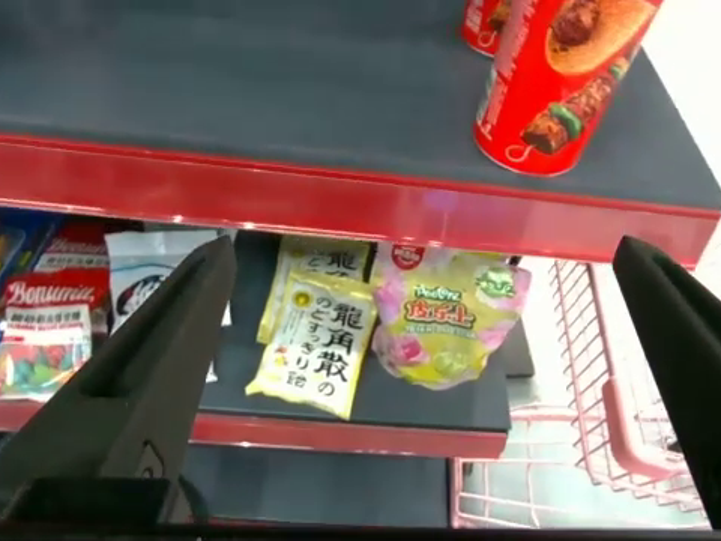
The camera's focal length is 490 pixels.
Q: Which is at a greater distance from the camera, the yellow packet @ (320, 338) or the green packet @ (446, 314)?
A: yellow packet
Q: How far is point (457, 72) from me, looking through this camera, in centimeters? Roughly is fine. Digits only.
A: 34
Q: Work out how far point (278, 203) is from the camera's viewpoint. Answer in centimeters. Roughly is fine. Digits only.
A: 29
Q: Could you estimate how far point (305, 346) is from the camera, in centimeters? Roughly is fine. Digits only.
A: 64
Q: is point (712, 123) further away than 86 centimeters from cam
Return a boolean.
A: True
